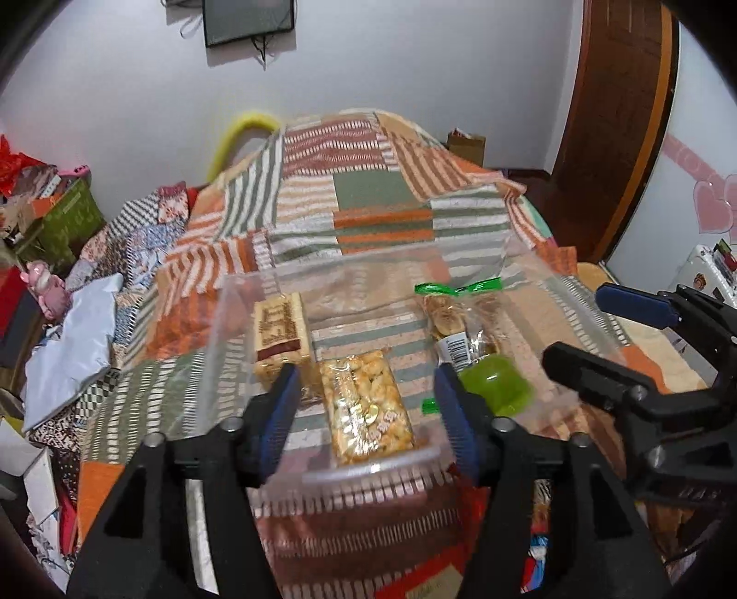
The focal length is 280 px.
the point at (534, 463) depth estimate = 56mm.
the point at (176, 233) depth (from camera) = 671mm.
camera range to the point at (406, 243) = 325mm.
